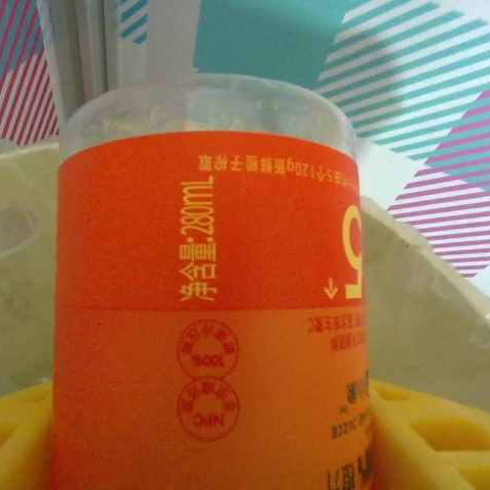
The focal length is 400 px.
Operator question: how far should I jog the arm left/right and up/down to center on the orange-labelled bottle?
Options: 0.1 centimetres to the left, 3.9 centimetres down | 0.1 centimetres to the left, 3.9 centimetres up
0.1 centimetres to the left, 3.9 centimetres up

